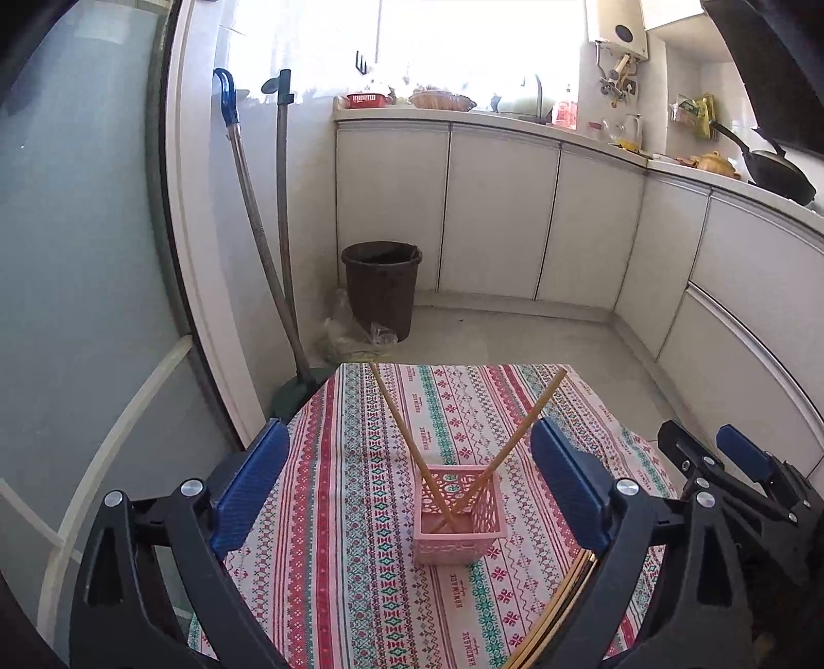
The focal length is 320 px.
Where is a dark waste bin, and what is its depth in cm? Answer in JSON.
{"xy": [381, 270], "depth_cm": 90.2}
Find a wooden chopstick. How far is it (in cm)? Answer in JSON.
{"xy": [439, 500], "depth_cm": 26.3}
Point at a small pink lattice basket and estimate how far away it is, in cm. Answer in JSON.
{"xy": [482, 526], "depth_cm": 26.6}
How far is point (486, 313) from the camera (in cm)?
127.8
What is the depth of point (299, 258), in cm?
83.1
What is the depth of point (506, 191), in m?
1.004
